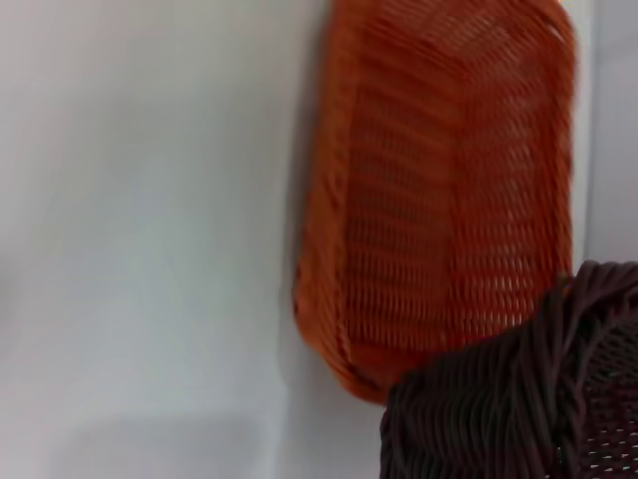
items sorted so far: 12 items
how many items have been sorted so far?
12 items

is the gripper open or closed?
can't tell, no gripper visible

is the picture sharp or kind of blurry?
it's pretty blurry overall, especially toward the top.

How much deeper does point <522, 46> sit in the image than point <133, 210>? Measure in mm. Tell me briefly.
127 mm farther.

What's the camera's distance to point <582, 161>? Measure in mm. Tell me briefly.
About 637 mm.

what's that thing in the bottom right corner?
it's a dark brown woven item that looks like part of a basket.

Out of point <277, 44> and the orange basket at <439, 191>, which one is the farther away? Tell me briefly.
The more distant is the orange basket at <439, 191>.

